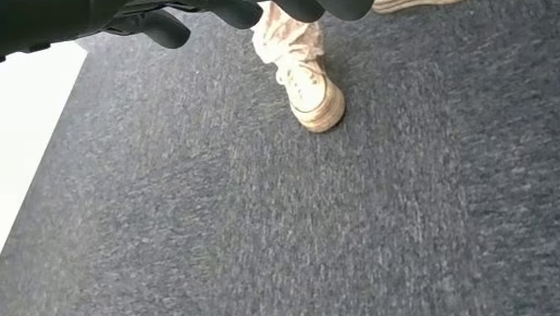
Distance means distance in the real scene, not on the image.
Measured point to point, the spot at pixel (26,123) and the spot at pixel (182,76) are 0.8 m apart.
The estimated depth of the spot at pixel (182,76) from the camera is 1.4 m.
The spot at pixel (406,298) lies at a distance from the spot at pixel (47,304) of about 1.0 m.
